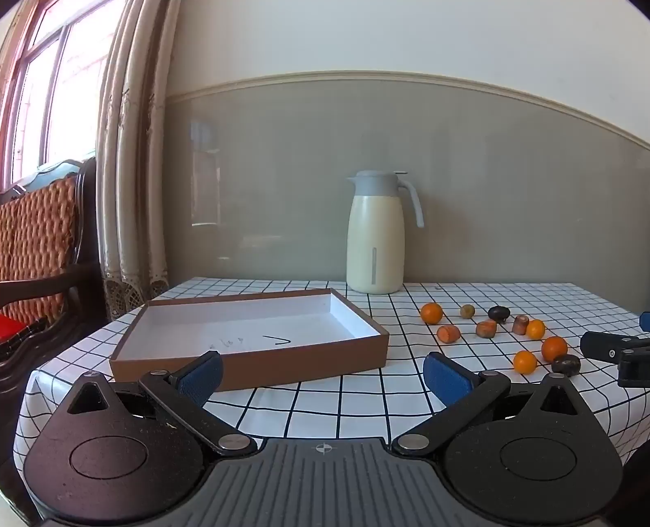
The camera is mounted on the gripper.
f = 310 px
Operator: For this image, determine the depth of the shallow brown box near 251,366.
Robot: 31.5 cm
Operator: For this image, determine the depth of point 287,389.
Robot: 32.4 cm
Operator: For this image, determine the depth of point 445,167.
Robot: 74.9 cm
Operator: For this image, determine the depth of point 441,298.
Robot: 64.8 cm
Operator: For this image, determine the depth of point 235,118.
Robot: 77.3 cm
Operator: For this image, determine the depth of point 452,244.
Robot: 77.9 cm
